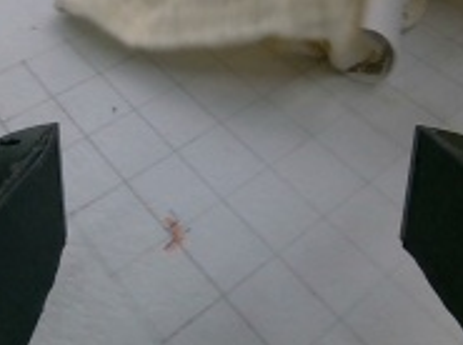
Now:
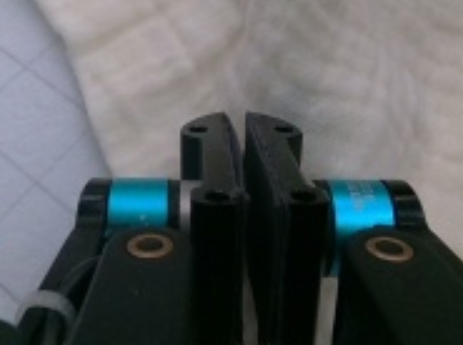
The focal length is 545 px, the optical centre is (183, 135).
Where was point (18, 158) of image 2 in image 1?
[211, 181]
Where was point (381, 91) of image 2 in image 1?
out of view
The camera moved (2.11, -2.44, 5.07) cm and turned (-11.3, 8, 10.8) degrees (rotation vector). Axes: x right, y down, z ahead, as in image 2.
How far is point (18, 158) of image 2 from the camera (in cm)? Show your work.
Same point in image 1: (211, 181)
Lens distortion: small
Corrected for the turn = (211, 181) rotated by (11.3, -8, -10.8) degrees = (133, 75)
Parallax in x = 133 - 18 = 115 px
Pixels from centre = 133 - 183 = -50 px
Depth = (focal length · move right - pixels from centre · move ahead) / parallax = (545 · 2.11 - (-50) · 5.07) / 115 = (1149.95 - (-253.5)) / 115 = 1403.45 / 115 = 12.2 cm
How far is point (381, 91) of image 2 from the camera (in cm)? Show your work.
Same point in image 1: out of view, so can't triangulate
Estimated depth ≈ 11.1 cm
